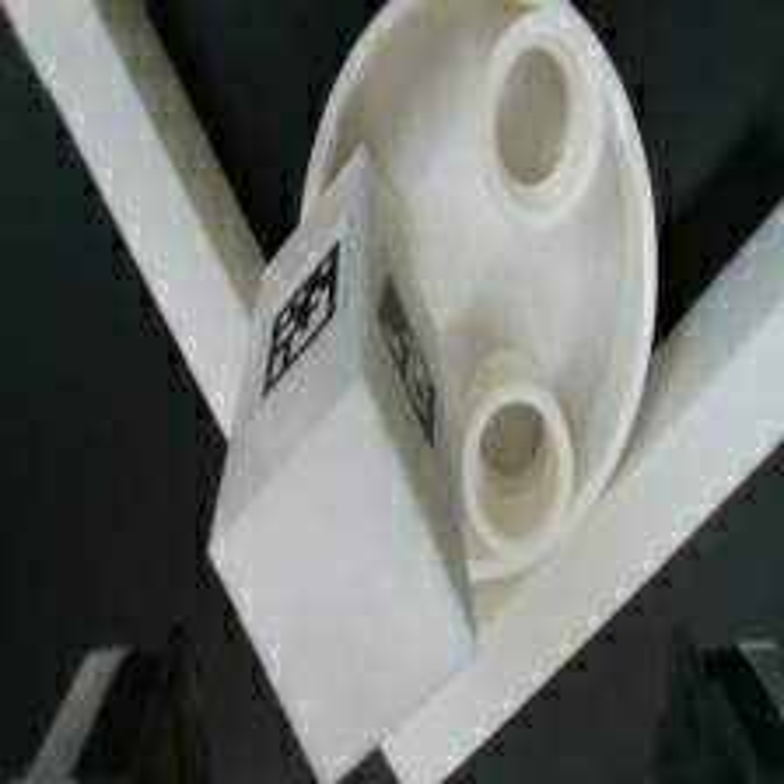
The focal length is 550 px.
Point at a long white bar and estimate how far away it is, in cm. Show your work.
Pixel: (106, 71)
Opposite edges: (118, 215), (218, 165)
Size in the image = √((218 − 118)² + (215 − 165)²) = 112 px
True size ≈ 3.2 cm
Depth = focal length × true size ÷ size in the image = 550 × 3.2 ÷ 112 = 15.7 cm
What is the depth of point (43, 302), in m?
0.20
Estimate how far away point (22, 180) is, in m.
0.19
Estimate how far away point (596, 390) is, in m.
0.17
